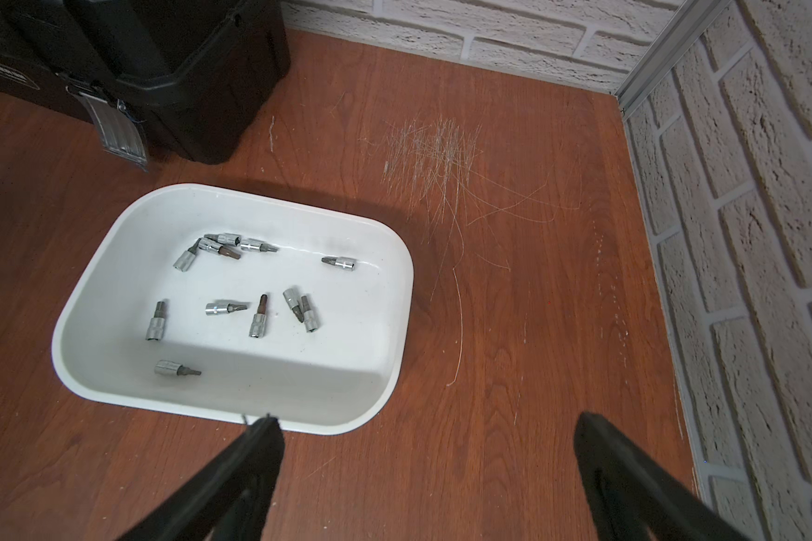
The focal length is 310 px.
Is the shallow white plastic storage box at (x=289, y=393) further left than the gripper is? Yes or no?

yes

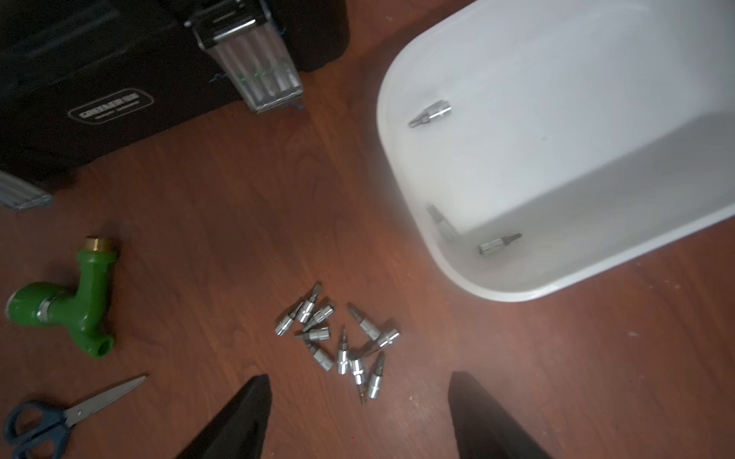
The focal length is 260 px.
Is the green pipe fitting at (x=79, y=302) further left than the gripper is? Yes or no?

yes

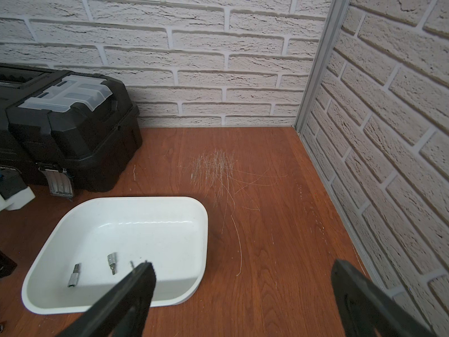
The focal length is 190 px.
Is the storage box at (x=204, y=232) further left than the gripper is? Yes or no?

yes

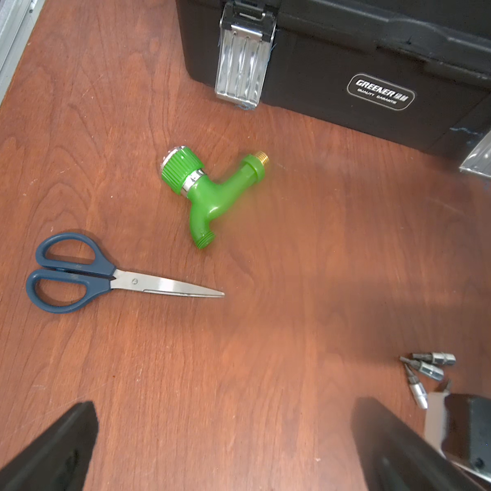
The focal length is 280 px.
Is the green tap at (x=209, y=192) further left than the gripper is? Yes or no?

yes

